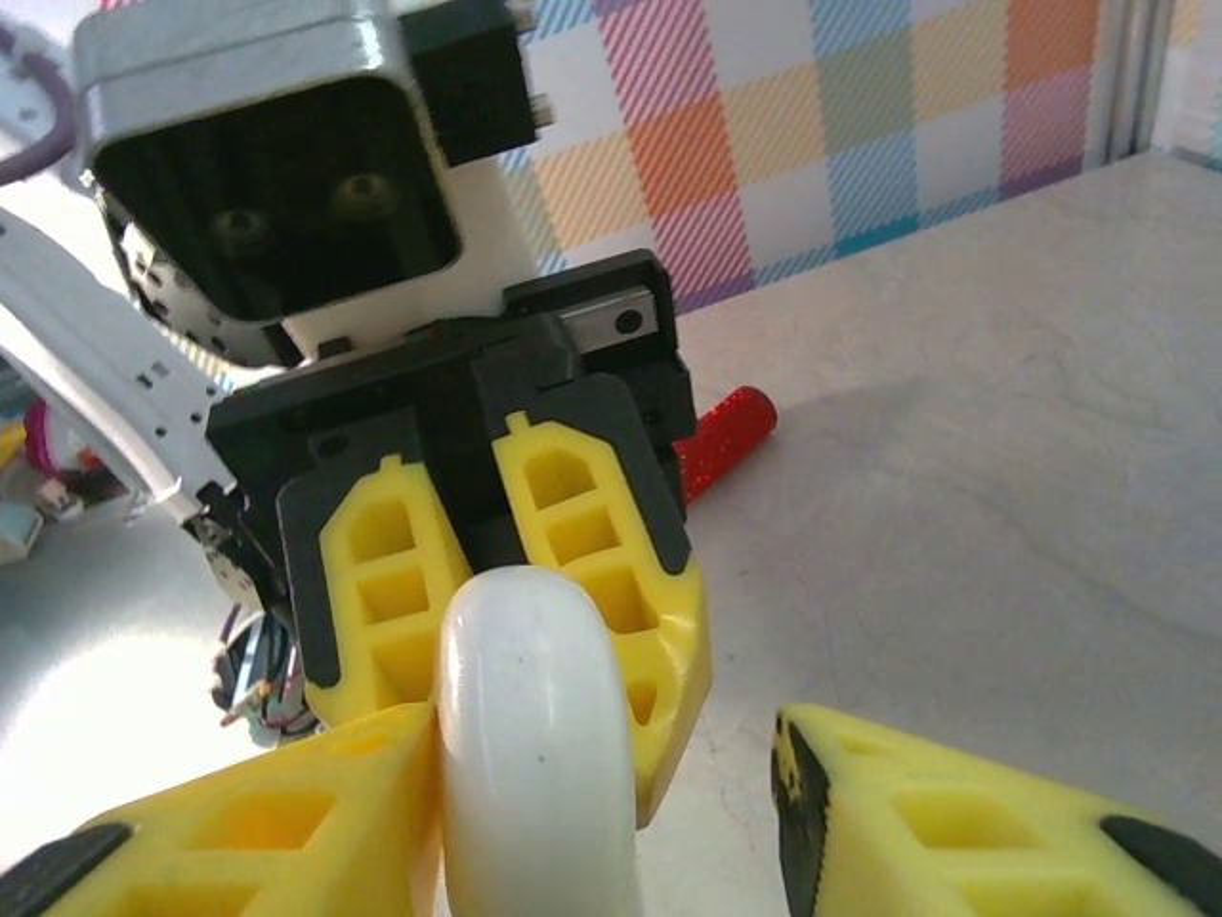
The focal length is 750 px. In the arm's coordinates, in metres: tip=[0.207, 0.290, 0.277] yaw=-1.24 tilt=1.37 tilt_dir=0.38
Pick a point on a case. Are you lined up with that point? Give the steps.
Case: at (537, 746)
Going straight down, the gripper lands at: (614, 744)
Gap right in the picture ≈ -0.004 m
Gap up in the picture ≈ -0.010 m
Picture right, in the arm's axes = (cos(yaw), sin(yaw)) = (cos(-1.24), sin(-1.24)) = (0.325, -0.946)
Picture up, in the arm's axes = (-sin(yaw), cos(yaw)) = (0.946, 0.325)
Move = gap right · picture right + gap up · picture up = -0.004 · (0.325, -0.946) + (-0.010) · (0.946, 0.325) = (-0.011, 0.001) m
Goal = tip + move = (0.207, 0.290) + (-0.011, 0.001) = (0.196, 0.291) m
Distance to move = √((-0.011)² + 0.001²) = 0.011 m
Lined up (within 0.02 m)? 0.011 < 0.02, so yes
